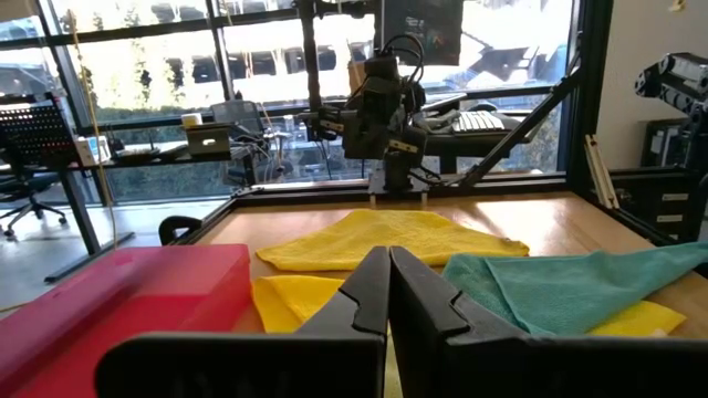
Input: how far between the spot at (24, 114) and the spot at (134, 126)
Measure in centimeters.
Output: 173 cm
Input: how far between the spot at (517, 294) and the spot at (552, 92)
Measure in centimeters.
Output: 46 cm
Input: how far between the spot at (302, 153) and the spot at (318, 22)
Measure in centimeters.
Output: 211 cm
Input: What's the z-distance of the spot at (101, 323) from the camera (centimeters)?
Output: 42 cm
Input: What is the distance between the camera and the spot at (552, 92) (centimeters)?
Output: 67 cm
